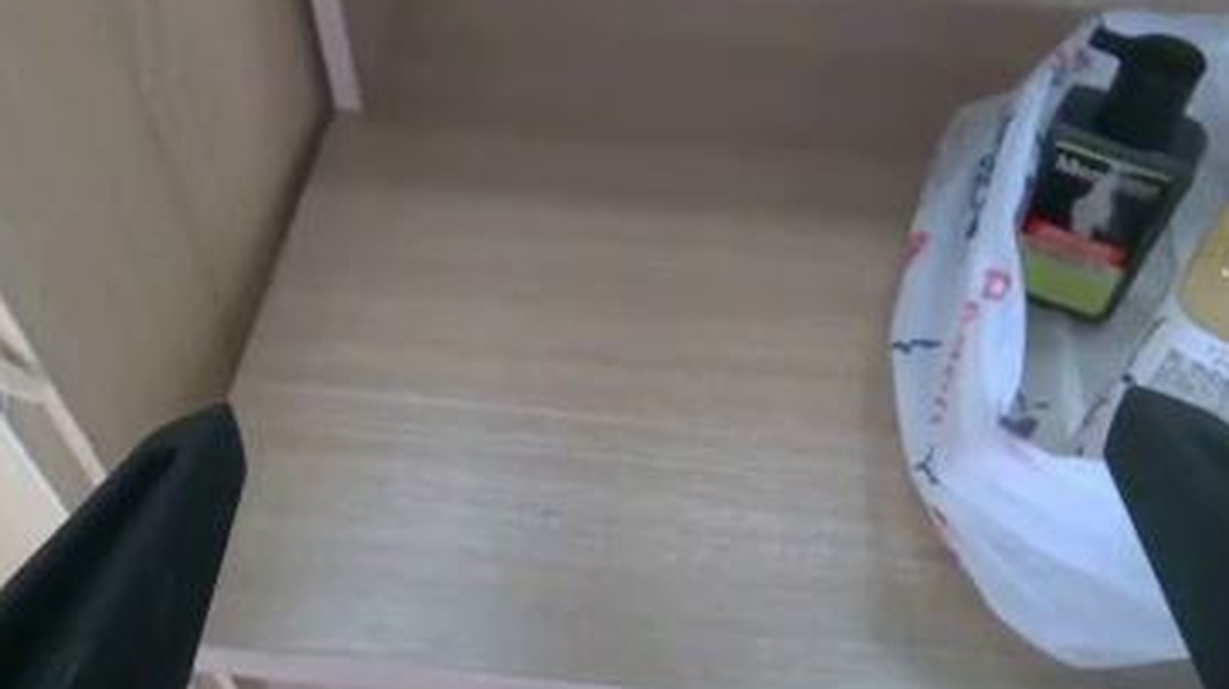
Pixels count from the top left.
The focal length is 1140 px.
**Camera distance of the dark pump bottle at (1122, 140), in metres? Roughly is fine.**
roughly 0.48 m

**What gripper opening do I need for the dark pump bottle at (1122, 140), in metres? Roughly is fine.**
roughly 0.06 m

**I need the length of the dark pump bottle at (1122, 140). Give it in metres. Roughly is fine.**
roughly 0.13 m

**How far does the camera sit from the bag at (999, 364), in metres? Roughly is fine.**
roughly 0.41 m

